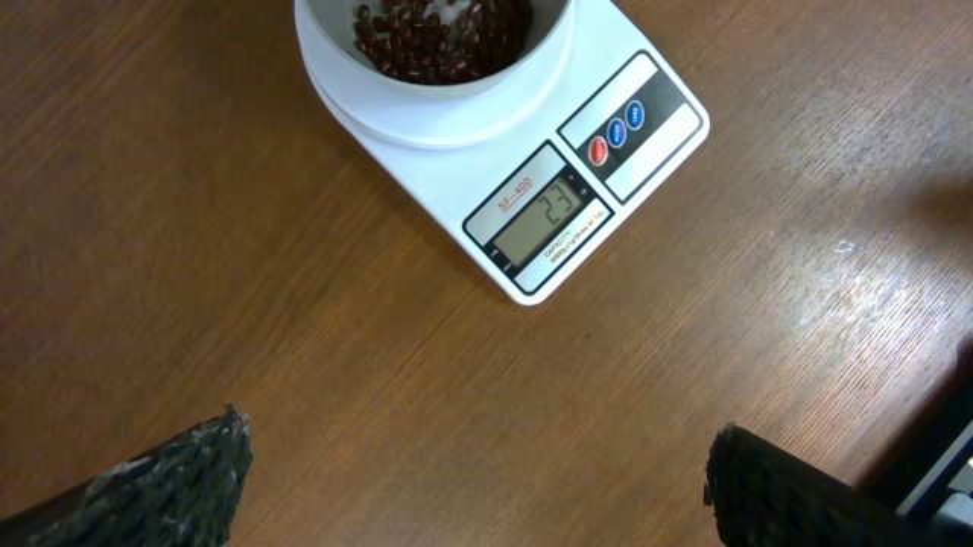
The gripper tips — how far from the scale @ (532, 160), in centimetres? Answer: approx 20.0 cm
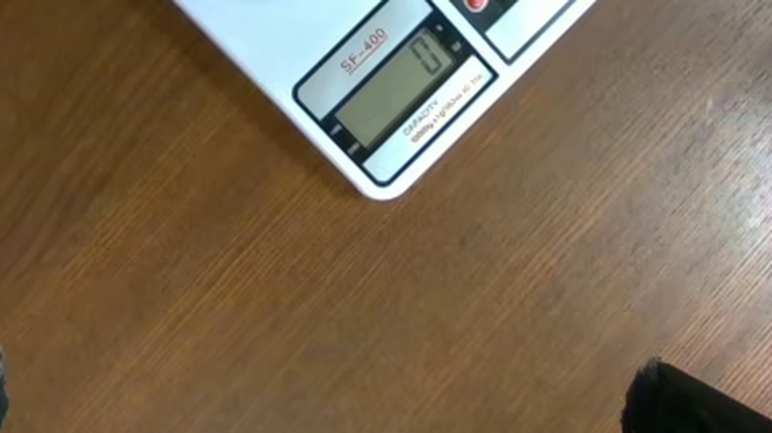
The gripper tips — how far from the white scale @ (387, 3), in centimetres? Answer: approx 20.1 cm
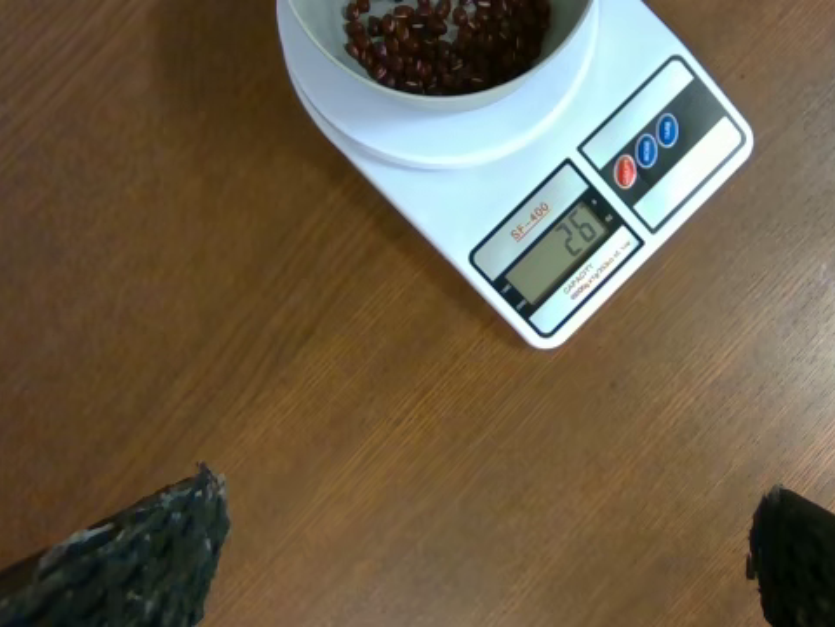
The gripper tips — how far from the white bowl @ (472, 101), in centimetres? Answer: approx 16.2 cm
